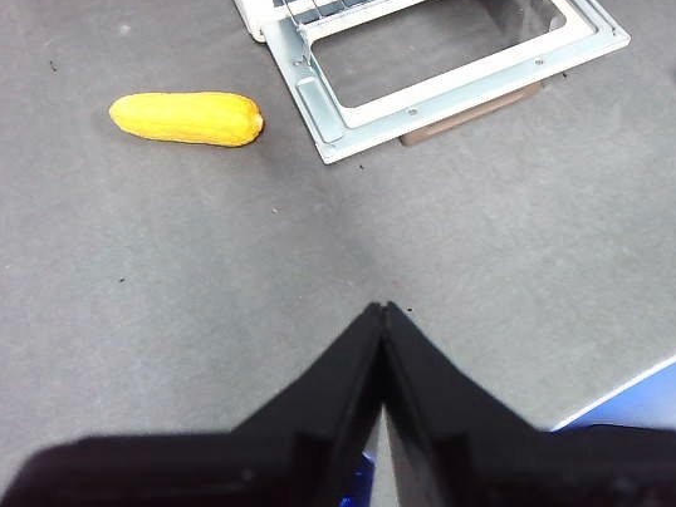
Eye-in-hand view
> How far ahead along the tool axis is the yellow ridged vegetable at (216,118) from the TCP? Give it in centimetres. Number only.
37.8
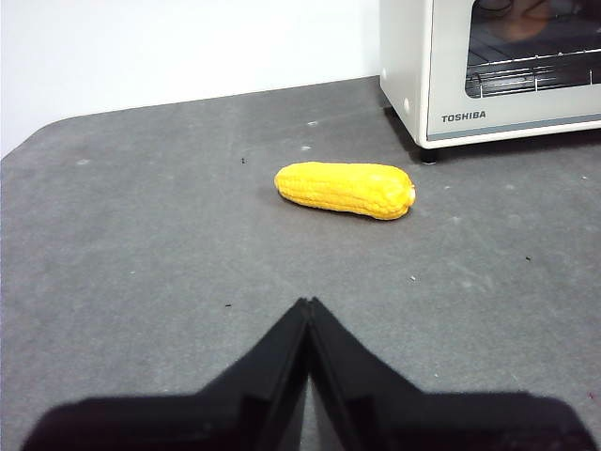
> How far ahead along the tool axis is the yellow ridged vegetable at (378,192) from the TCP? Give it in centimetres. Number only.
23.2
